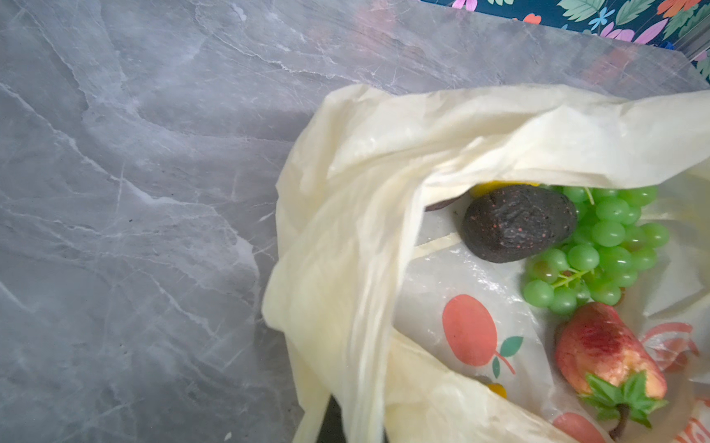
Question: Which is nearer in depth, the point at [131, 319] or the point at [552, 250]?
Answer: The point at [131, 319].

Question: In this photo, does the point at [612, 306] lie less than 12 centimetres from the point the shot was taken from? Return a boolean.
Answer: False

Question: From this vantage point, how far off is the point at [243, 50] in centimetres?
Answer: About 25.4 centimetres.

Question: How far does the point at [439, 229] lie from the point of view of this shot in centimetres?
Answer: About 21.9 centimetres.

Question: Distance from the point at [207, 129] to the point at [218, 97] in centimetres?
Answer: About 3.3 centimetres.

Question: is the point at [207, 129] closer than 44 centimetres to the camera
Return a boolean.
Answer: True

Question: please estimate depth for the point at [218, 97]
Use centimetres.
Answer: About 22.5 centimetres.

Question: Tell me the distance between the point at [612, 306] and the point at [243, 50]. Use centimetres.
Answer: About 37.4 centimetres.

